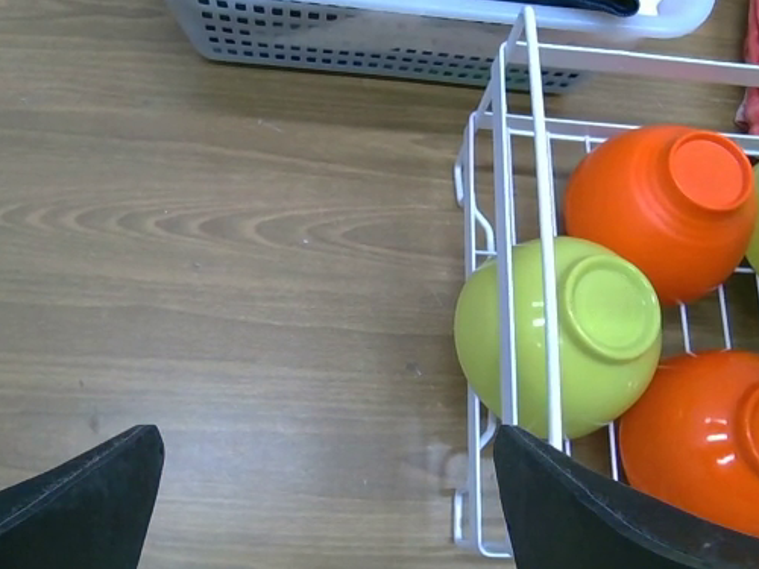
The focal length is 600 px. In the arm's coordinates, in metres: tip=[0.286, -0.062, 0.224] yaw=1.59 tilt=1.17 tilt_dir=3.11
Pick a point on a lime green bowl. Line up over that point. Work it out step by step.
Lime green bowl: at (609, 314)
Spot straight below the gripper: (296, 499)
Offset right in the image ≈ 0.140 m
Offset up in the image ≈ 0.078 m
Image right, in the arm's axes = (cos(yaw), sin(yaw)) = (cos(1.59), sin(1.59)) = (-0.019, 1.000)
Image up, in the arm's axes = (-sin(yaw), cos(yaw)) = (-1.000, -0.019)
Move = offset right × image right + offset up × image up = 0.140 × (-0.019, 1.000) + 0.078 × (-1.000, -0.019) = (-0.081, 0.139) m
Goal = tip + move = (0.286, -0.062) + (-0.081, 0.139) = (0.205, 0.077) m
Distance to move = √((-0.081)² + 0.139²) = 0.161 m
Lined up already (within 0.02 m)? 0.161 ≥ 0.02, so no
